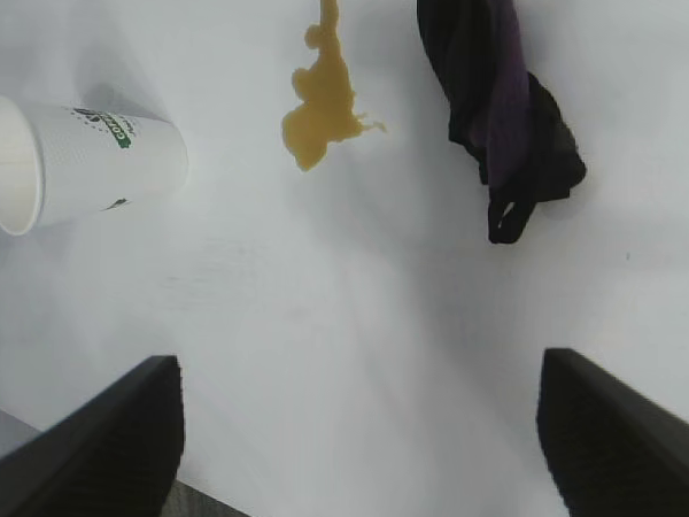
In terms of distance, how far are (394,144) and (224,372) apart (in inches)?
8.56

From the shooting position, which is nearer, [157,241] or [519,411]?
[519,411]

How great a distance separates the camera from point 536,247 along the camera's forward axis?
0.282 m

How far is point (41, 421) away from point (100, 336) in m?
0.163

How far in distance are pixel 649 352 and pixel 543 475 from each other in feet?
0.275

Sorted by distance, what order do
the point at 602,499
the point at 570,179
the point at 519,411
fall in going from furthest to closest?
1. the point at 519,411
2. the point at 570,179
3. the point at 602,499

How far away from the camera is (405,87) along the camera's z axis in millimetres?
311

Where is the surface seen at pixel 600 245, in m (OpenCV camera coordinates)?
(0.115, -0.006, 0.265)

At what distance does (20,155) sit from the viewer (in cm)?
37.6

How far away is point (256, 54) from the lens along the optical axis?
14.60 inches

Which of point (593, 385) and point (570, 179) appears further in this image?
point (570, 179)

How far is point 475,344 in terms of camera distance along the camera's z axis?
30.9cm

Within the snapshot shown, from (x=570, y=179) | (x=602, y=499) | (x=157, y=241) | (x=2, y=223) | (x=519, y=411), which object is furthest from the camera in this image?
(x=157, y=241)

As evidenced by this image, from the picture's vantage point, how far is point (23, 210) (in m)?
0.365

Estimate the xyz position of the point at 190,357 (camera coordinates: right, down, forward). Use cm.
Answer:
(-11.8, 7.6, 45.5)

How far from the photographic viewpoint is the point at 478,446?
0.317 metres

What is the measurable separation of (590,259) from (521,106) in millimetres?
77

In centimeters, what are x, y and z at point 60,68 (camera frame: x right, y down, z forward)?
(-24.2, -16.2, 50.5)

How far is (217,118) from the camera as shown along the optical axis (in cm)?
40.1

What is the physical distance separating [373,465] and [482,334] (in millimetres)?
115

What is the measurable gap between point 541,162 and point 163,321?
329mm

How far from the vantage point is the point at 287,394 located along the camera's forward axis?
1.305 ft

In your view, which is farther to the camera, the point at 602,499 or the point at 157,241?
the point at 157,241
